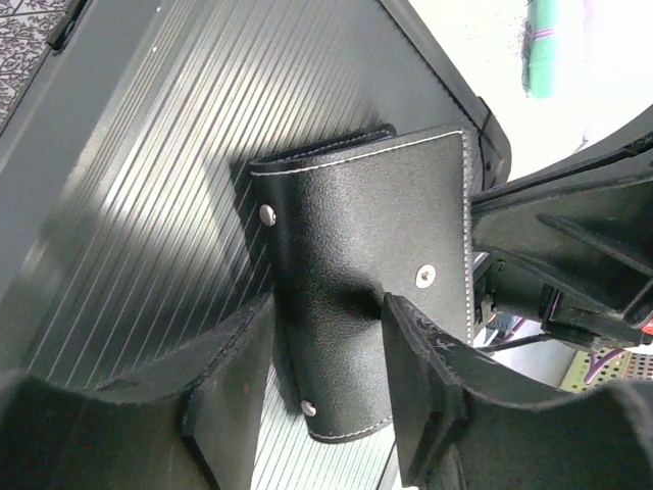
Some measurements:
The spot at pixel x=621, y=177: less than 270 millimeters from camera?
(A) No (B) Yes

B

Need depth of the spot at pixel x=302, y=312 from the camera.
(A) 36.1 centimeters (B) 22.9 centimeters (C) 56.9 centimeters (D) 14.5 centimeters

D

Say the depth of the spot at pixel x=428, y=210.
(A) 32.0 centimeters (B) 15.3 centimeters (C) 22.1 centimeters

B

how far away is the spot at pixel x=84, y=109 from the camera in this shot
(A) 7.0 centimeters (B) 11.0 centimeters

B

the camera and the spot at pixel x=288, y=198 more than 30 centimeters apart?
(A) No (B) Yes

A

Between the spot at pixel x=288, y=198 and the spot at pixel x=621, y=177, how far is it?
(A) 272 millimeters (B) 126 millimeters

B

